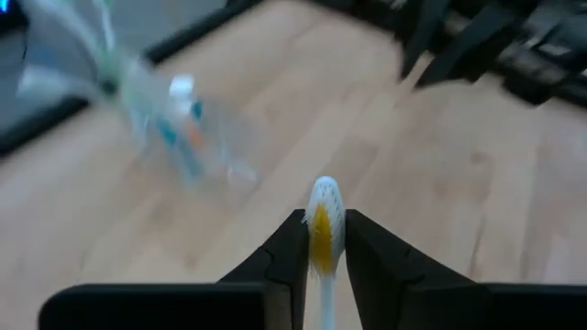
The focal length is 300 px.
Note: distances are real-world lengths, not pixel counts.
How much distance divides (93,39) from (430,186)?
38.9 cm

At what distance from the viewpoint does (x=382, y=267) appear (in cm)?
6.7

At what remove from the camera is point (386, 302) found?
0.066 metres

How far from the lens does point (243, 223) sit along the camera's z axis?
1.013 ft

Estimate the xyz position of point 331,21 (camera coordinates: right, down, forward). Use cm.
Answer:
(6.8, -28.1, 56.6)

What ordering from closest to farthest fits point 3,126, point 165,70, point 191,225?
1. point 191,225
2. point 3,126
3. point 165,70

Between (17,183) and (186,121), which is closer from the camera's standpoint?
(186,121)

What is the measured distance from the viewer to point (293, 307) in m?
0.062

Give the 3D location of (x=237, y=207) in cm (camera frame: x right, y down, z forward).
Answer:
(-6.3, 4.2, 31.8)

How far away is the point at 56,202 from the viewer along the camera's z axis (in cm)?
30.2

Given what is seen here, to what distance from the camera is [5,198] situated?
0.299 m

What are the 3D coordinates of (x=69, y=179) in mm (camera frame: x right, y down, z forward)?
(-246, 12, 318)

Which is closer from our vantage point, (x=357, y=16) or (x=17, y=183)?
(x=17, y=183)

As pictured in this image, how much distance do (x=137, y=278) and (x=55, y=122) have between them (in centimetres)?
23.2

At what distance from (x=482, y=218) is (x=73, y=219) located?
0.440m

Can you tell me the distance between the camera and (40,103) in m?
0.362

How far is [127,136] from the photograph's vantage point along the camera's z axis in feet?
1.175

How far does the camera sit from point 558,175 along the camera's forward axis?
1.278 ft

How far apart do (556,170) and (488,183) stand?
0.113 m

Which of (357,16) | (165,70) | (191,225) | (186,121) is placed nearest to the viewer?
(186,121)

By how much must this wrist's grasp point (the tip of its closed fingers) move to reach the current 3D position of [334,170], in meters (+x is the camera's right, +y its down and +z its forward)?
(0.036, -0.015, 0.250)

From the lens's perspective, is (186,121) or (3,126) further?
(3,126)

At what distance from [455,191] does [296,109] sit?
0.229 meters

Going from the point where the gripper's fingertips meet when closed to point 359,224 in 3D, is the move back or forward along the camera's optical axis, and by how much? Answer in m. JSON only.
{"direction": "back", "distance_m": 0.019}

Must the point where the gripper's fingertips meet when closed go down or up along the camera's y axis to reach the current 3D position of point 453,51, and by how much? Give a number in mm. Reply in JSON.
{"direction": "up", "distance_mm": 100}

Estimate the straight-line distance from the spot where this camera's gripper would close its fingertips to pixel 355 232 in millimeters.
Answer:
24

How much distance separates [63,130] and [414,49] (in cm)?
39.4
